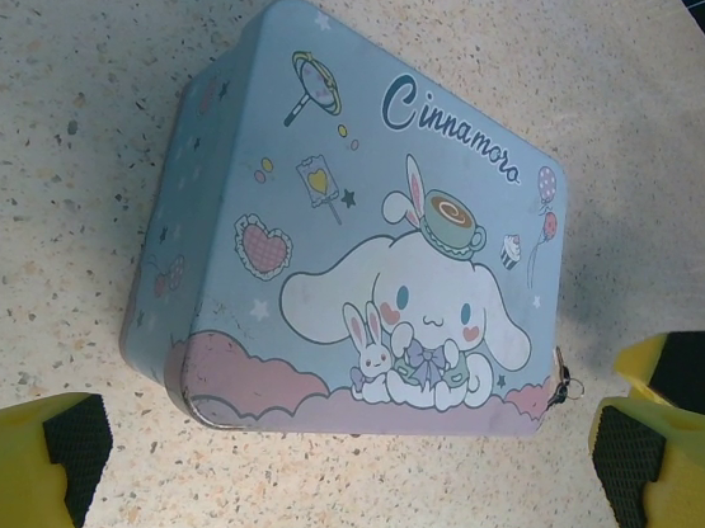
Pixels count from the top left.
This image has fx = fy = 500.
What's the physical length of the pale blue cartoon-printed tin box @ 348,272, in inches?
Best guess, 7 inches.
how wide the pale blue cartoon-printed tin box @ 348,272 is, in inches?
Around 5 inches across.
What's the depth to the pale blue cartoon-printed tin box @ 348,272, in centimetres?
The camera is 16 centimetres from the pale blue cartoon-printed tin box @ 348,272.
